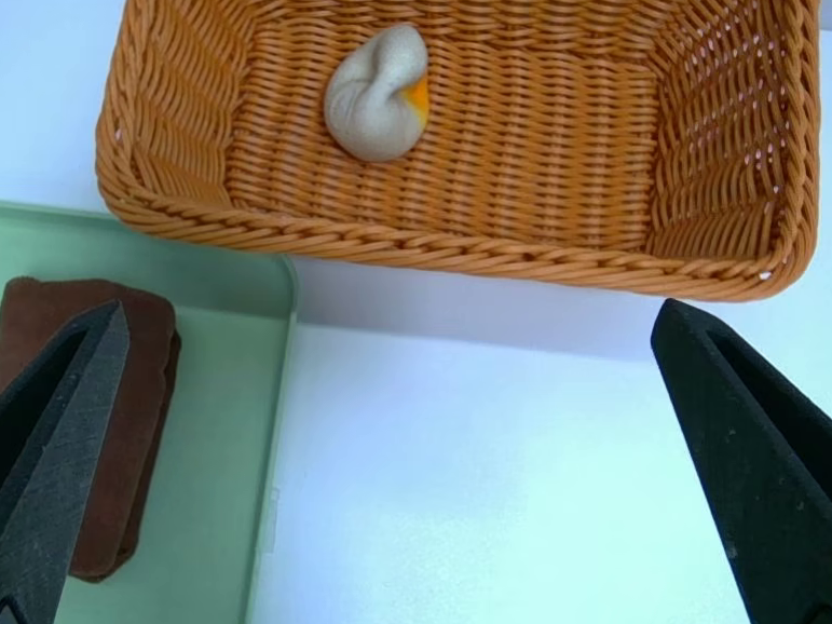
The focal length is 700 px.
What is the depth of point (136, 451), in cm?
31.2
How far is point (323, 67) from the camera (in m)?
0.382
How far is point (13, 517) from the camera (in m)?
0.075
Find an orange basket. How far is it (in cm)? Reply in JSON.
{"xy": [611, 168], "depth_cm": 36.5}
